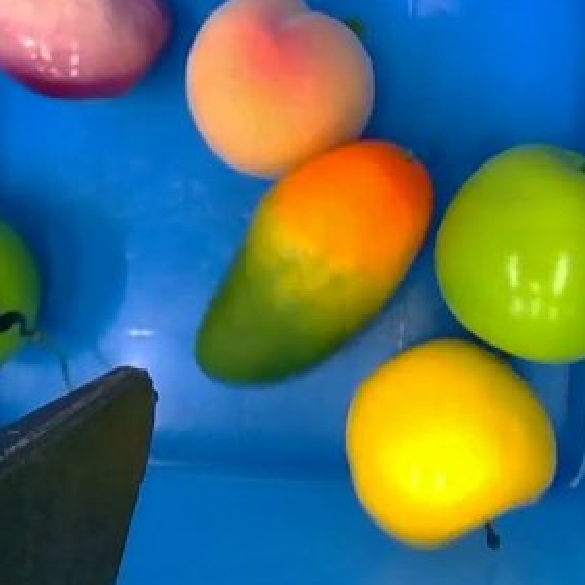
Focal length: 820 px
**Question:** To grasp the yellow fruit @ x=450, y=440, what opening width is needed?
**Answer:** Just about 73 mm.

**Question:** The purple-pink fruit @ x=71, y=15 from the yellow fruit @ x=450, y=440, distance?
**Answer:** That's roughly 223 mm.

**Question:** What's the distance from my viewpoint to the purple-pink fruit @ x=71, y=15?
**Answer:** 324 mm, roughly.

